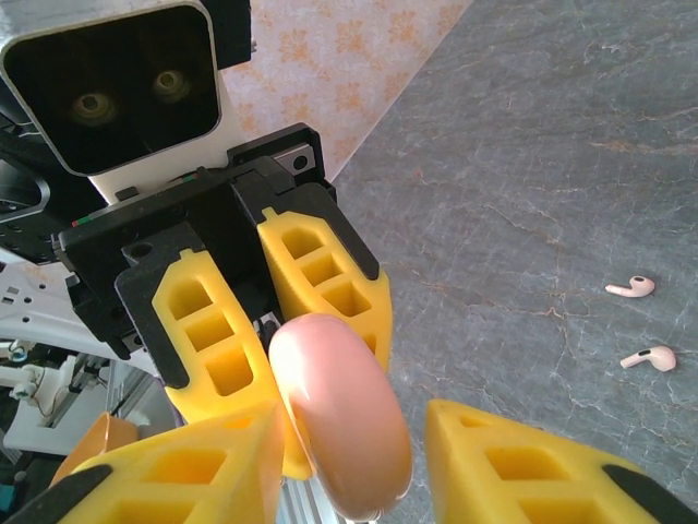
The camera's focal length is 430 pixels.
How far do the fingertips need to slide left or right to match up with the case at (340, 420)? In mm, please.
3mm to the left.

